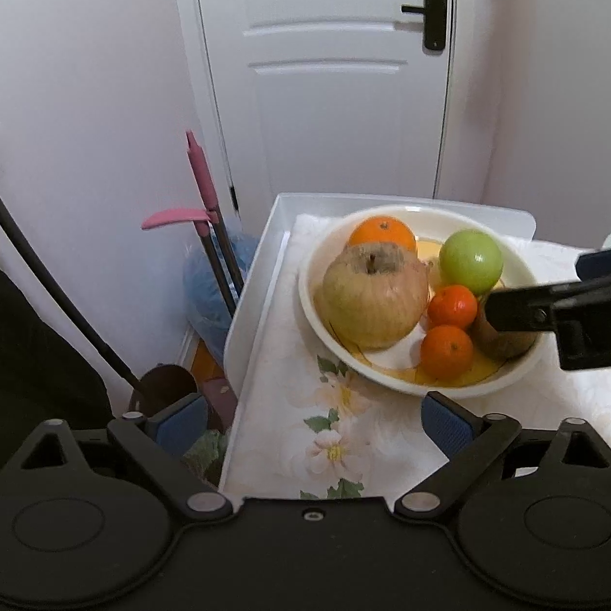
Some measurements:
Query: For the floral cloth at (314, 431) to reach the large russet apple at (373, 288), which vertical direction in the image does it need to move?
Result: up
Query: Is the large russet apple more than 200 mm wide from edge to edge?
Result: no
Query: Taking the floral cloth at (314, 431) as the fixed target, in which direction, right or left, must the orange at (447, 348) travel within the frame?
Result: left
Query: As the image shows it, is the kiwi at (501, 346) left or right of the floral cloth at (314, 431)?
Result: right
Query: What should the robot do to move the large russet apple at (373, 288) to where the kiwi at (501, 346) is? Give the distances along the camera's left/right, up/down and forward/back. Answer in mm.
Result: 93 right, then 37 down, then 11 forward
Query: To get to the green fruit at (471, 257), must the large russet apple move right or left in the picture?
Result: right
